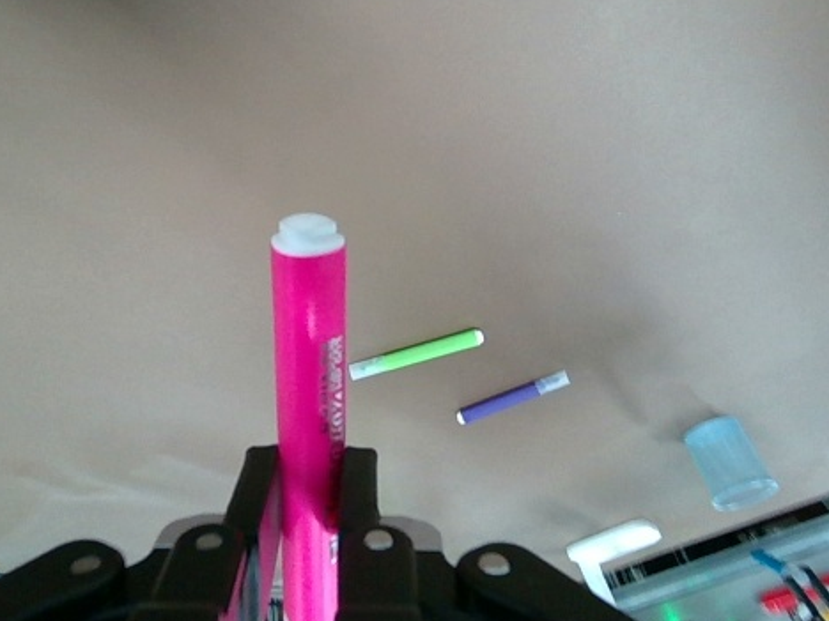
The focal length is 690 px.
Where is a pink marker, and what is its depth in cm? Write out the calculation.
Location: (309, 255)
Opposite edges: (279, 430), (344, 429)
Apparent size = sqrt((344 - 279)**2 + (430 - 429)**2) = 65 px
Actual size ~ 1.4 cm
Depth = focal length * actual size / apparent size = 690 * 1.4 / 65 = 14.9 cm
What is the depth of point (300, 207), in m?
0.492
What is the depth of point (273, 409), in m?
0.709
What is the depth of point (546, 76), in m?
0.442
